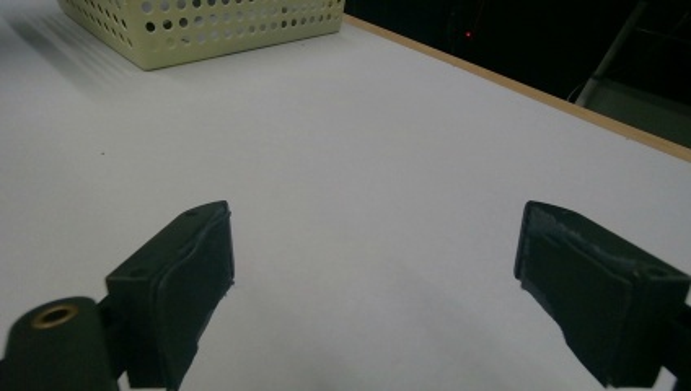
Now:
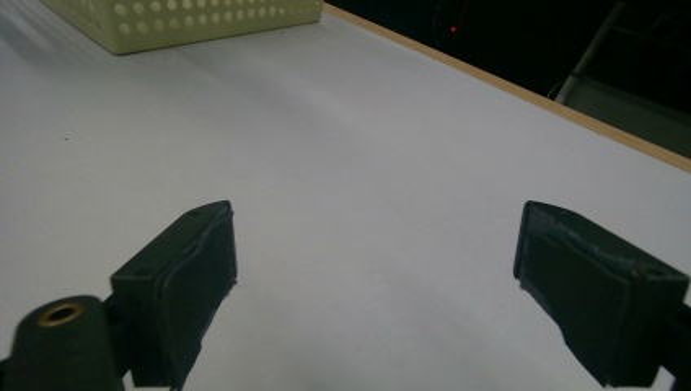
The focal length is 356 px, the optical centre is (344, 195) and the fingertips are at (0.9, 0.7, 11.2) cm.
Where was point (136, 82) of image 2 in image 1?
[165, 95]
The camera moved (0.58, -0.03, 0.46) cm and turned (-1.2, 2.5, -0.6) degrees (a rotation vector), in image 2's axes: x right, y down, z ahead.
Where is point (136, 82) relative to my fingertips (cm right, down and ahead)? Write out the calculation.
Match in image 1: (165, 95)
Lens distortion: small
Without the rotation = (165, 95) rotated by (1.2, -2.5, 0.6) degrees = (145, 82)
Shift in x = 145 − 136 = 9 px, too small to triangulate
Depth ≈ 28.3 cm
Right of the camera ≈ -16.8 cm
Down from the camera ≈ -9.1 cm
From the fingertips = (right, down, depth) − fingertips = (-16.8, -9.1, 28.3) − (0.9, 0.7, 11.2) = (-17.7, -9.8, 17.1) cm
Between the fingers? no
